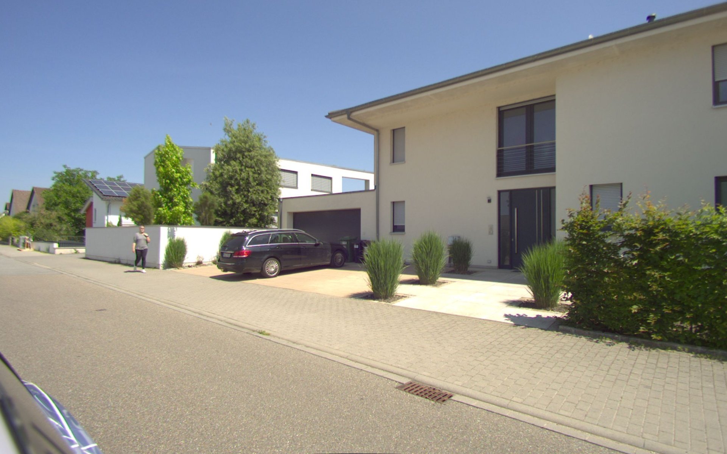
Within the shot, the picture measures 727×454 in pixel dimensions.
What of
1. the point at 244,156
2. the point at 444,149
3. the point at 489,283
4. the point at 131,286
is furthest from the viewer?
the point at 244,156

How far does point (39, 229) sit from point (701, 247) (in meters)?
51.3

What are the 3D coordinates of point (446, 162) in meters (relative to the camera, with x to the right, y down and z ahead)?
(3.17, -2.21, 13.50)

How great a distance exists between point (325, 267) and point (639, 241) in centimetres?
1043

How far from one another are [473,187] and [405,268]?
5.70 m

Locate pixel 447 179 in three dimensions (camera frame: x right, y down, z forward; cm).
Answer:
(318, -159, 1345)

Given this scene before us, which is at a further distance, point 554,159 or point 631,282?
point 554,159

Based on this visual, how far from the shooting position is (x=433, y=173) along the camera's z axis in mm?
13838

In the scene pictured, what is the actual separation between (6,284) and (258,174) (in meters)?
10.8

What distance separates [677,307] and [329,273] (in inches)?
359

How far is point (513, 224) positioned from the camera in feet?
39.6

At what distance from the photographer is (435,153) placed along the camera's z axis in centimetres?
1380

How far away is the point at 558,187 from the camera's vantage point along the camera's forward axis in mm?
11292

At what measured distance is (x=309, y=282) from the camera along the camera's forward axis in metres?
11.0

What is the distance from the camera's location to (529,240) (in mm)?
11730

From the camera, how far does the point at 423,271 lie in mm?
9886

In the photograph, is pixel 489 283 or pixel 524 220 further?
pixel 524 220

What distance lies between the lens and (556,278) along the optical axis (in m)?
7.06

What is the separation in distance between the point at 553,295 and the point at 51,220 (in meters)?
49.8

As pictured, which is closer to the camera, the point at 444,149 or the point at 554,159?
the point at 554,159

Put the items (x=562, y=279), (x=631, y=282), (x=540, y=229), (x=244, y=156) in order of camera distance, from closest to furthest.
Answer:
(x=631, y=282), (x=562, y=279), (x=540, y=229), (x=244, y=156)

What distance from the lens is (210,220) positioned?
17304mm

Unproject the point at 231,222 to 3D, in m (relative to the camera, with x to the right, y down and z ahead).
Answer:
(-6.13, -0.17, 18.26)
